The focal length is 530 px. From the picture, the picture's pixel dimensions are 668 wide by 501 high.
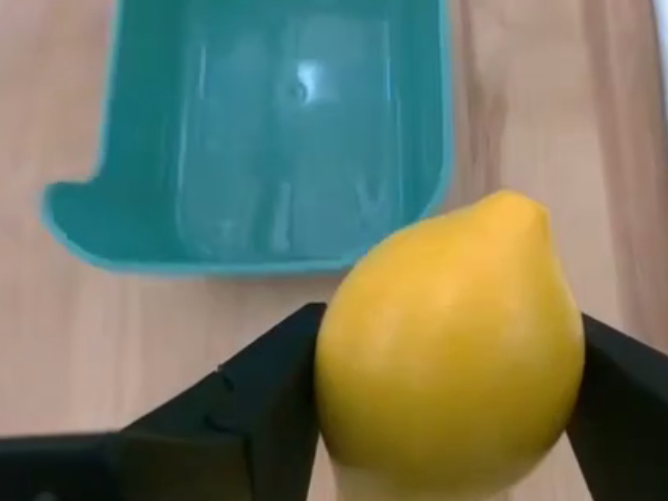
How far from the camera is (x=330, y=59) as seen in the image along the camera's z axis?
0.653ft

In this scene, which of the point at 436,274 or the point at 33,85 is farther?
the point at 33,85

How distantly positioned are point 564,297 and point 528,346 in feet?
0.034

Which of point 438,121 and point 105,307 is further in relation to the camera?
point 105,307

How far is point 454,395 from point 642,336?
0.436 feet

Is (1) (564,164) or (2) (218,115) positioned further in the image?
(2) (218,115)

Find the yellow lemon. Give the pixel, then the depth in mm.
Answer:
[449,350], 63 mm

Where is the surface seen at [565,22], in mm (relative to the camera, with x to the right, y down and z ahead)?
(89, -88, 192)

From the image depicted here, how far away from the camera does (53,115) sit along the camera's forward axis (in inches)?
8.37

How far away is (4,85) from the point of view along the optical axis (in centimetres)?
21.9

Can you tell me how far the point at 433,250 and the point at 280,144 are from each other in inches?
5.31

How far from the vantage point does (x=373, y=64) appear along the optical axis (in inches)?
7.73

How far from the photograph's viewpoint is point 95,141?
8.17 inches

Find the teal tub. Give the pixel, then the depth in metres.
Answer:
[271, 106], 0.198 metres

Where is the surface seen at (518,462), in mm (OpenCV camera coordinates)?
(24, 28, 67)

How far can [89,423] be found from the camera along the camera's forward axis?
0.184 m

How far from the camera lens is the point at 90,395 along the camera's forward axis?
18.6cm

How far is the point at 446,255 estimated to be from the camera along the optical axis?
0.221ft

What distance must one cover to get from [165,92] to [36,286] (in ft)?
0.267
